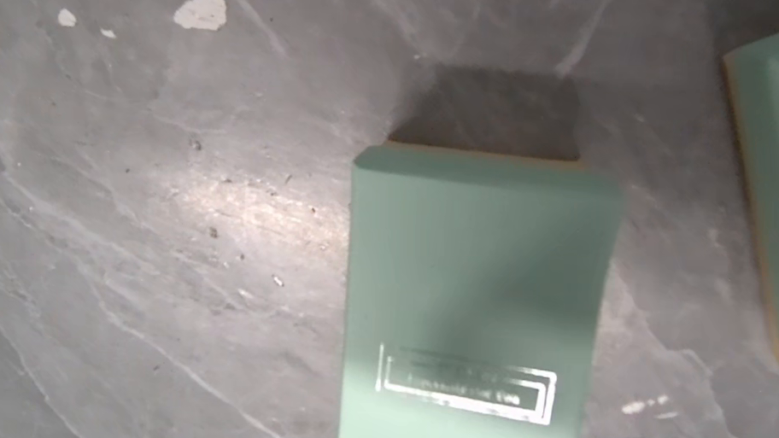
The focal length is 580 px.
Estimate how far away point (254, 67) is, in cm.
14.3
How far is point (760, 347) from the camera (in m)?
0.145
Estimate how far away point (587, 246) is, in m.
0.113
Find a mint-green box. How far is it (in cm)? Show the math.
Position in the image: (478, 235)
Opposite edges: (346, 330), (588, 374)
Span in the image = √((588 - 346)² + (374 - 330)²) = 246 px
Actual span ≈ 5.1 cm
Depth = focal length × actual span / span in the image = 580 × 5.1 / 246 = 12.0 cm
